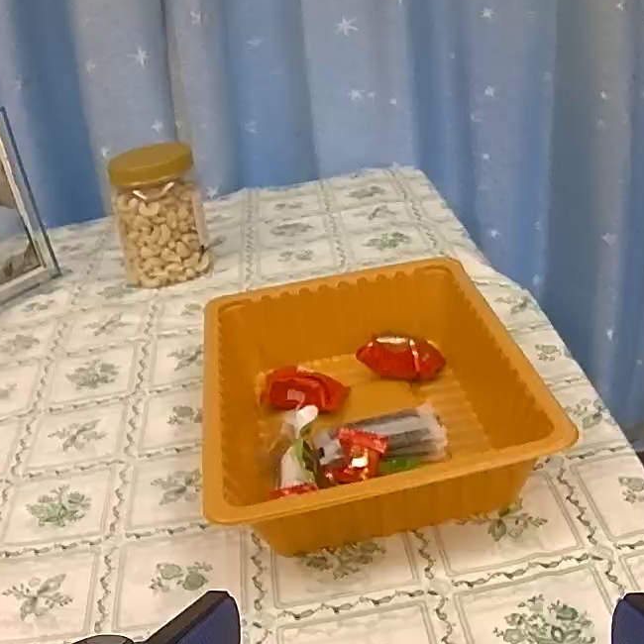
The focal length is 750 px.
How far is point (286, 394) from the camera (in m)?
0.56
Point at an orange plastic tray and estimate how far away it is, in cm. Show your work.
Position in the image: (533, 393)
Edge pixels: (202, 437), (537, 373)
Size in the image = sqrt((537 - 202)^2 + (437 - 373)^2) = 341 px
Actual size: about 21.4 cm
Depth = focal length * actual size / size in the image = 750 * 21.4 / 341 = 47.1 cm
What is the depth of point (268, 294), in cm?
59.0
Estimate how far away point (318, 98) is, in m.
0.98
